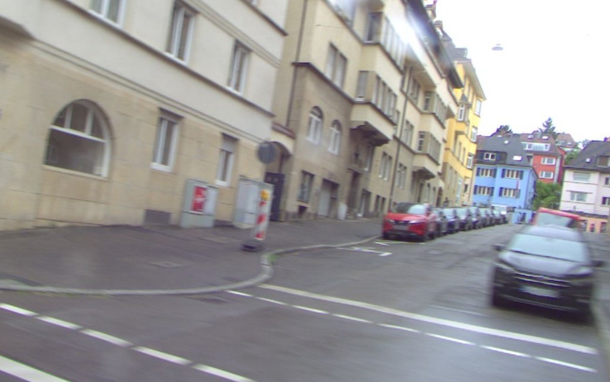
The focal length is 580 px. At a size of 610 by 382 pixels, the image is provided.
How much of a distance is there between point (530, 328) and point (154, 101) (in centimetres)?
1101

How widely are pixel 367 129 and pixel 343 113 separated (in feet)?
11.4

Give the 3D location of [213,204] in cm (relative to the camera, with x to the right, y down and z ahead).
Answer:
(-306, 44, 1911)

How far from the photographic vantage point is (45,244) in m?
11.2

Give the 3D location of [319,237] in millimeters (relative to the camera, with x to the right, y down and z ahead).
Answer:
(526, 1796, 23568)

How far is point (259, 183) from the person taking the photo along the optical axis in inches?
859

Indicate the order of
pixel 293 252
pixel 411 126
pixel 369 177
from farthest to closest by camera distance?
pixel 411 126, pixel 369 177, pixel 293 252

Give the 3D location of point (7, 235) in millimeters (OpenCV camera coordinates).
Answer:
(-6399, 914, 11627)

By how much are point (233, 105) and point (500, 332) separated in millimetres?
13152

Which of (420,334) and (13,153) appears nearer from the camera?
(420,334)

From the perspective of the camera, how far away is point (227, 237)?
1809cm

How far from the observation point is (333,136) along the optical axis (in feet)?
101

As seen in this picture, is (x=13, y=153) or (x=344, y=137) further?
(x=344, y=137)

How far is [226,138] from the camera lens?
2054 centimetres

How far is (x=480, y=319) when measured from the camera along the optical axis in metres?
10.6

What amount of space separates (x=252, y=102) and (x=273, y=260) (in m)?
8.94

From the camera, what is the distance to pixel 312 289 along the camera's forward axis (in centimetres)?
1181

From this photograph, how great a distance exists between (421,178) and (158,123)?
37480 millimetres

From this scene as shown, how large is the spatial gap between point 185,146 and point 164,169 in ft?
3.33

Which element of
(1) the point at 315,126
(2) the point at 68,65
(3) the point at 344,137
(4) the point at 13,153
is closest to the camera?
(4) the point at 13,153

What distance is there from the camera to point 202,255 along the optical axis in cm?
1333

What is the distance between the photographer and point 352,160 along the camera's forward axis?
1312 inches

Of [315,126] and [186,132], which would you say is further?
[315,126]
